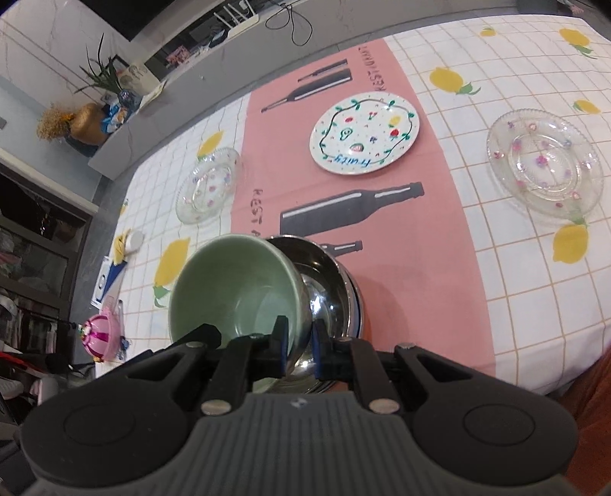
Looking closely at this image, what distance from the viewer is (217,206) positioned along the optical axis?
41.0 cm

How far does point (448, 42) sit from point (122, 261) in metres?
0.716

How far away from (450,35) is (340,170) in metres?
0.344

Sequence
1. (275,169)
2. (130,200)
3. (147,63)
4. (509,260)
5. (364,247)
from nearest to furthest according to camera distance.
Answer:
(509,260) → (364,247) → (275,169) → (130,200) → (147,63)

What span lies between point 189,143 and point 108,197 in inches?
73.13

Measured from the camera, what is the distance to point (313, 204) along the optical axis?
326 mm

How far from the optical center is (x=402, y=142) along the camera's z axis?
0.286 m

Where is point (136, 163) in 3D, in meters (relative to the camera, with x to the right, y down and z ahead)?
(-1.192, -0.679, 1.752)

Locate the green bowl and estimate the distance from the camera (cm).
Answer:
(236,290), 17.7 cm

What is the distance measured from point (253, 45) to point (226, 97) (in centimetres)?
37.2

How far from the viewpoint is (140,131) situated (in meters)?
1.526

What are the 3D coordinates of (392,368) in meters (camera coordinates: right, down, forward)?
(0.029, 0.035, 0.082)

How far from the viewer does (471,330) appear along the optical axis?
0.200m

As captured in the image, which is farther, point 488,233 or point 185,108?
point 185,108

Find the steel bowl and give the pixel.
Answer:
[332,282]

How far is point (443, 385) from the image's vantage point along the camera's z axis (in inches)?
2.37

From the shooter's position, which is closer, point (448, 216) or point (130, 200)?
point (448, 216)

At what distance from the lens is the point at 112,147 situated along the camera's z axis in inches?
63.46

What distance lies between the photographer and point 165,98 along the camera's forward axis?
4.403ft

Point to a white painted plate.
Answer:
(364, 133)
